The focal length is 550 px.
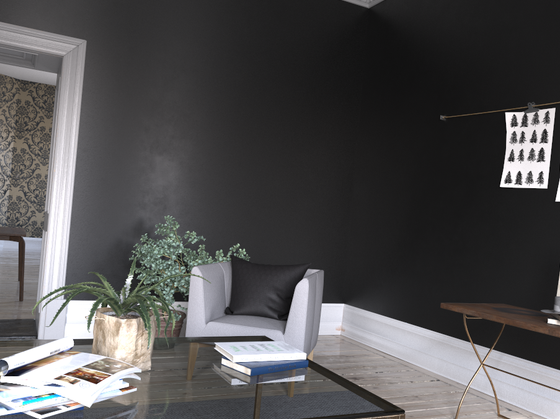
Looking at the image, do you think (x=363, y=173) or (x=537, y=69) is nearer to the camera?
(x=537, y=69)

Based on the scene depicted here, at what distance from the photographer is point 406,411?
3.45m

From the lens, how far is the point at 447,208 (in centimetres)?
458

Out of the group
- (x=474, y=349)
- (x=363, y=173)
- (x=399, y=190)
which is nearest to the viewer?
(x=474, y=349)

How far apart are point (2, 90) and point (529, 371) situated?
12261 millimetres

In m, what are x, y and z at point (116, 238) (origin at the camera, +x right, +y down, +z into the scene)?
(-1.43, 0.26, 4.84)

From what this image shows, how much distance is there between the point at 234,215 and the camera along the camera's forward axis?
17.4ft

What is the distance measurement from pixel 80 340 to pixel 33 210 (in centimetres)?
1161

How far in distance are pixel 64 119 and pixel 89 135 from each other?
0.23m

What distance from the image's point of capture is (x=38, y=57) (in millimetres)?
4762

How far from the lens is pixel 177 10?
5.05m

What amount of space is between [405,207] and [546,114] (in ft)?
5.24

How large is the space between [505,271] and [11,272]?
7.66 metres

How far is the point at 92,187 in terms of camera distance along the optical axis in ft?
15.6

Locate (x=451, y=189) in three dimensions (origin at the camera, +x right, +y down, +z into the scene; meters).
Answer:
(1.43, -0.17, 4.56)

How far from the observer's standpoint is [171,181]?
5.05 meters

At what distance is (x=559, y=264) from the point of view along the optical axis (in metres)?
3.59

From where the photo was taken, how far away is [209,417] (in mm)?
1526

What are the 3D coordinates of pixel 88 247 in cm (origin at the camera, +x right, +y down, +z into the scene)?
(-164, 33, 474)

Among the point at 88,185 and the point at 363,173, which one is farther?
the point at 363,173

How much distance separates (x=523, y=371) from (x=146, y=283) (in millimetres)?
3009

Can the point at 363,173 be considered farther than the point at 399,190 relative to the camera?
Yes

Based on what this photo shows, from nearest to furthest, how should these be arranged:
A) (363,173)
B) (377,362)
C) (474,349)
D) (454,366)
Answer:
(474,349)
(454,366)
(377,362)
(363,173)
